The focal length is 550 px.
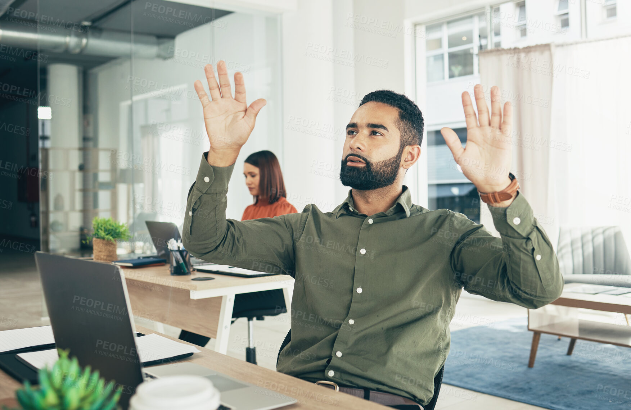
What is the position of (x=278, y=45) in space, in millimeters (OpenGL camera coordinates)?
(-401, 1725, -5957)

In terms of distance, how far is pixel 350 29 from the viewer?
5.96 metres

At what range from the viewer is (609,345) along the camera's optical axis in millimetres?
4086

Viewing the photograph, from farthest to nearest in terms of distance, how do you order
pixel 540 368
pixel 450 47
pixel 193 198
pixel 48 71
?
pixel 450 47 → pixel 48 71 → pixel 540 368 → pixel 193 198

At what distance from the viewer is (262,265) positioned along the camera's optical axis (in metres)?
1.61

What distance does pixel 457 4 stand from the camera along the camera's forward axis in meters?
5.23

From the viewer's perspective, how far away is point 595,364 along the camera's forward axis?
3.55 m

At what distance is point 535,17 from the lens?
16.8ft

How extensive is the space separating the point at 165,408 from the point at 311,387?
18.5 inches

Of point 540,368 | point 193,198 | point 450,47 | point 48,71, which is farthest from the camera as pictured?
point 450,47

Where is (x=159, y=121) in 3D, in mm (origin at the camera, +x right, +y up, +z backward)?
(-1463, 784, -5164)

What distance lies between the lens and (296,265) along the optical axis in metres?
1.61

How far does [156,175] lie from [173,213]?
1.27 feet

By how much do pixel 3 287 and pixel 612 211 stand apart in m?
6.64

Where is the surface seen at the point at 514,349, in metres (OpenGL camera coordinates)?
(1.41, -1.02, -3.90)

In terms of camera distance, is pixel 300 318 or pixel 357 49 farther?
pixel 357 49

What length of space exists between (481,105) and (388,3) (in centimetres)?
483

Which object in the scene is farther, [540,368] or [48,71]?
[48,71]

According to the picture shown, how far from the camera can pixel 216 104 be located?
52.6 inches

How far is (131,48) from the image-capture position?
5051 mm

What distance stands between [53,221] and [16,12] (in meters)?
1.88

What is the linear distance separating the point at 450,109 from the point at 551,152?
123cm

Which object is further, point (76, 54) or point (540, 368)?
point (76, 54)
